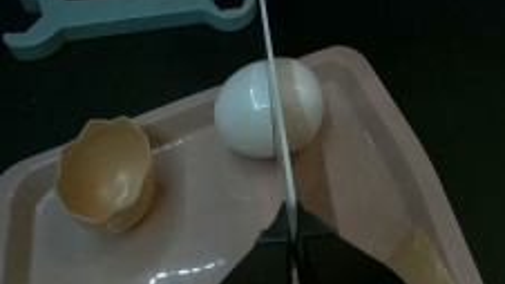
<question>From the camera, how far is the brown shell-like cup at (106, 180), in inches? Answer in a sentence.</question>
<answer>Seen from the camera, the brown shell-like cup at (106, 180) lies at a depth of 6.9 in.</answer>
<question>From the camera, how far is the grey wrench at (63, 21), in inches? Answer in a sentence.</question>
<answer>Seen from the camera, the grey wrench at (63, 21) lies at a depth of 8.3 in.</answer>
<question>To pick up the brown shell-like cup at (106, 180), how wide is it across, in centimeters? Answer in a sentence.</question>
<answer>Measured across, the brown shell-like cup at (106, 180) comes to 4.2 cm.</answer>
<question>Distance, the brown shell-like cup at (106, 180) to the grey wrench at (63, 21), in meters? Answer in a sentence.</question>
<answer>The real-world distance between the brown shell-like cup at (106, 180) and the grey wrench at (63, 21) is approximately 0.092 m.</answer>
